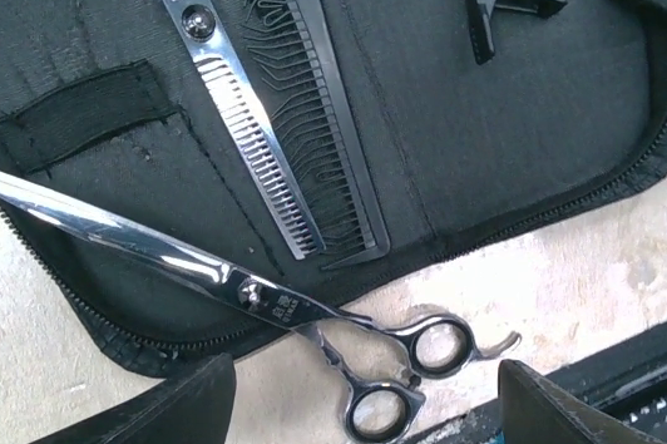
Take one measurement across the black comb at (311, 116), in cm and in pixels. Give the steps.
Real span ≈ 2.3 cm
Edges: (275, 127), (349, 106)
Span in pixels = √((349 - 275)² + (127 - 106)²) = 77 px
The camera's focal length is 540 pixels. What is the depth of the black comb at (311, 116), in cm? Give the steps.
Depth = focal length × real span / span in pixels = 540 × 2.3 / 77 = 16.1 cm
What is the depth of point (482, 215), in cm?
17.3
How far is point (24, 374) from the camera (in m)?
0.16
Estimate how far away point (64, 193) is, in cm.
14.5
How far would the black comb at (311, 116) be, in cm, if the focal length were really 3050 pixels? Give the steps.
Depth = focal length × real span / span in pixels = 3050 × 2.3 / 77 = 91.1 cm
